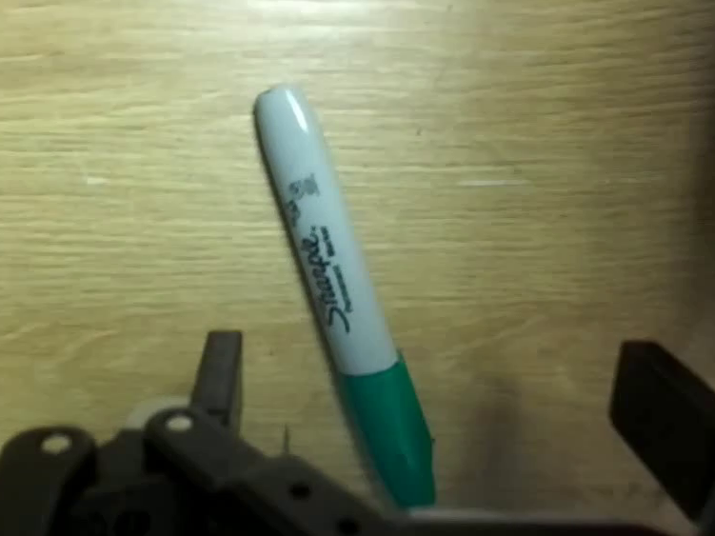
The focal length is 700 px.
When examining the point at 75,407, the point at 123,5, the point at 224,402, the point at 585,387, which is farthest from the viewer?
the point at 585,387

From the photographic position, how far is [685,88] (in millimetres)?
233

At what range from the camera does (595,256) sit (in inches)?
9.45

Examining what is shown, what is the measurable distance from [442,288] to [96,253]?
11.3 centimetres

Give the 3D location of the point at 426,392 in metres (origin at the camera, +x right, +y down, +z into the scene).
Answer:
(0.023, 0.043, 0.241)

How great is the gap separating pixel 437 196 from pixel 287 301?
0.192 ft

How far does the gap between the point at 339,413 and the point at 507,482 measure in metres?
0.07

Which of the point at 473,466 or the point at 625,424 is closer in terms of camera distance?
the point at 625,424

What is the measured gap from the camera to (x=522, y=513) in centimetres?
25.7

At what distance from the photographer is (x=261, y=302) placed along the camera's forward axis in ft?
0.74

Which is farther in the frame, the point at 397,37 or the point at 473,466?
the point at 473,466

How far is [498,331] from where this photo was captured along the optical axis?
241 millimetres

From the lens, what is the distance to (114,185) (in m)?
0.21

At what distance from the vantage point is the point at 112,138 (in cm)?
20.8

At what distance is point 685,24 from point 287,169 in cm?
13.0

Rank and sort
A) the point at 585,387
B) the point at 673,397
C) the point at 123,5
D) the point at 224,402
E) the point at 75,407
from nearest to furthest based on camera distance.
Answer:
the point at 224,402 < the point at 673,397 < the point at 123,5 < the point at 75,407 < the point at 585,387

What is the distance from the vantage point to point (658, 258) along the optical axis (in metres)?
0.24

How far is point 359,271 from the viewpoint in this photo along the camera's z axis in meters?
0.21

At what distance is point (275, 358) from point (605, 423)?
11.8 cm

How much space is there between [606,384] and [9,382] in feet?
0.66

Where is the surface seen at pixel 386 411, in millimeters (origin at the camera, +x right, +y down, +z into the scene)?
(8, 44, 215)

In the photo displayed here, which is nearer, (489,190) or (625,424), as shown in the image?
(625,424)

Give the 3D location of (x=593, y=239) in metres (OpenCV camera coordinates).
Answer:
(0.076, -0.009, 0.239)
